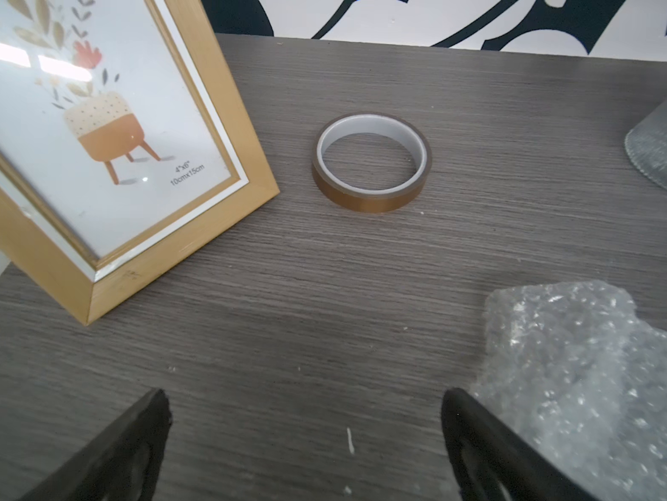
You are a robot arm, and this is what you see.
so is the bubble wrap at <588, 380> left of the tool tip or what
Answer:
no
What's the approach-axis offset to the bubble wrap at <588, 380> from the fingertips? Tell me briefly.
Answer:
17mm ahead.
